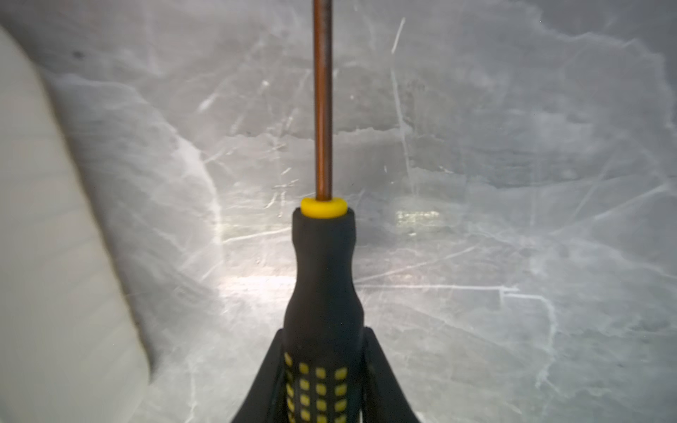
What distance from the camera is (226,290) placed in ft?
0.443

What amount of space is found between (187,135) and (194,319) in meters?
0.101

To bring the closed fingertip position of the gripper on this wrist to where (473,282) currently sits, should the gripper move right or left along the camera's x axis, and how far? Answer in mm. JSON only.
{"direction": "right", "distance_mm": 74}

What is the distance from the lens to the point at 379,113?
0.104 metres

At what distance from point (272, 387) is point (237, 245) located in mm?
75

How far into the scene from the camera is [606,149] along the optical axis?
4.01 inches

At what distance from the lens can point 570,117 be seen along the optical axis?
99 millimetres

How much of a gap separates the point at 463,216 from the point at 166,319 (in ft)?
0.580

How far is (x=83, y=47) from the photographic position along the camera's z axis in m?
0.104

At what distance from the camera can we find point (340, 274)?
2.82 inches

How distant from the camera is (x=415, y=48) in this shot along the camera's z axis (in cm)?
9.6

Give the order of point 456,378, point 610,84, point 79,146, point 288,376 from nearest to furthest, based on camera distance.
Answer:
point 288,376, point 610,84, point 79,146, point 456,378

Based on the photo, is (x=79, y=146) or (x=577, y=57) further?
(x=79, y=146)

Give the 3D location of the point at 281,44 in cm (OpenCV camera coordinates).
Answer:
(-2.1, -6.3, 9.9)

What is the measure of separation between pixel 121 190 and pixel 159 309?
6.9 cm

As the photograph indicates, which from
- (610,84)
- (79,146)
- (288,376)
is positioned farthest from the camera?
(79,146)

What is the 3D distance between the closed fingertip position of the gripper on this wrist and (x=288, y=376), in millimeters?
24

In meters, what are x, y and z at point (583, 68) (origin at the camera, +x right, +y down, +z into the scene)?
(0.100, -0.051, 0.094)

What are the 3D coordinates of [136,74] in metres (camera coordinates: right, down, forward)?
(-0.088, -0.055, 0.106)

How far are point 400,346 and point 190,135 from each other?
0.154m

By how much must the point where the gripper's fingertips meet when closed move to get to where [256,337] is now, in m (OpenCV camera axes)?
(-0.045, 0.024, 0.049)

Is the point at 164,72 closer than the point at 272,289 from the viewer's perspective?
Yes

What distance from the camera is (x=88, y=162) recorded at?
0.119m

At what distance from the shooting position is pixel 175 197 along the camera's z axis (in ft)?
0.397

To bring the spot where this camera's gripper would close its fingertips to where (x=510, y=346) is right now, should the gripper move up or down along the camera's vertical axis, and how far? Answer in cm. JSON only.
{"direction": "down", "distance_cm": 2.4}

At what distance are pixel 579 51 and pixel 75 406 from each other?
25.9cm

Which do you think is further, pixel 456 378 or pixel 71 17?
pixel 456 378
